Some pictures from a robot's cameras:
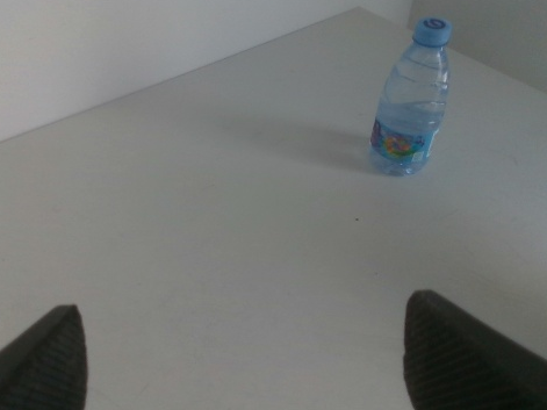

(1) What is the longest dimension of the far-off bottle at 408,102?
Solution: Around 0.165 meters
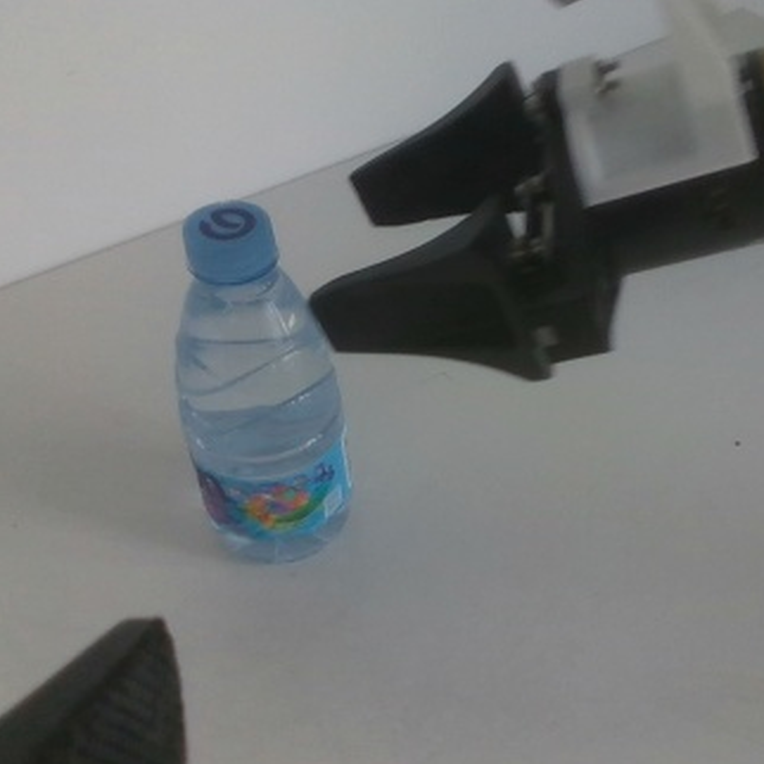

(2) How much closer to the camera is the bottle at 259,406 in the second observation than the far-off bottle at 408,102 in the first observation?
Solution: 0.096 meters
